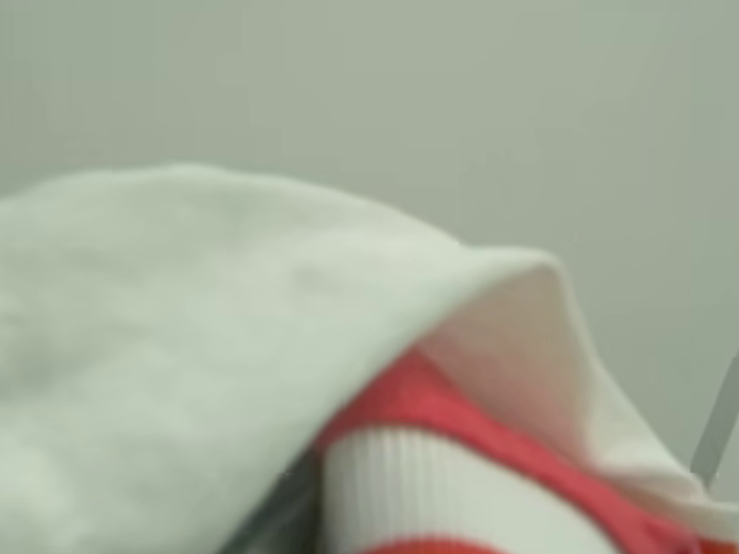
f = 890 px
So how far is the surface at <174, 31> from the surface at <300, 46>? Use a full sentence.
The vector from the surface at <174, 31> to the surface at <300, 46> has a length of 99mm.
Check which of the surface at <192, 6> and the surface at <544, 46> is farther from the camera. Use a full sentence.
In this photo, of the surface at <192, 6> and the surface at <544, 46>, the more distant one is the surface at <544, 46>.
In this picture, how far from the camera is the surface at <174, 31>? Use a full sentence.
The estimated depth of the surface at <174, 31> from the camera is 595mm.
